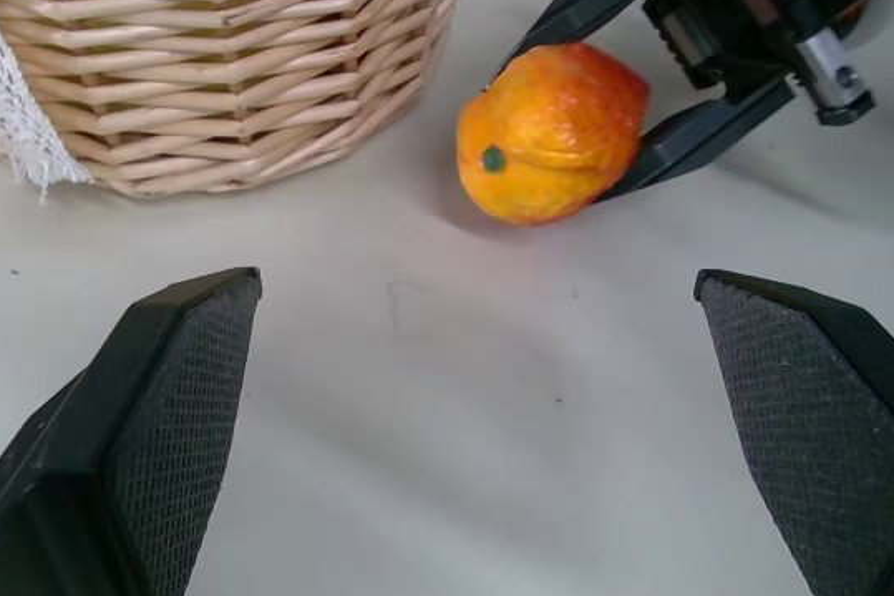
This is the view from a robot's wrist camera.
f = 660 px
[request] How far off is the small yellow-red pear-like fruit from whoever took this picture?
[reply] 16.5 cm or so.
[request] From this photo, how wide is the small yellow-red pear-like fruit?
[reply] Looks like 5.5 cm.
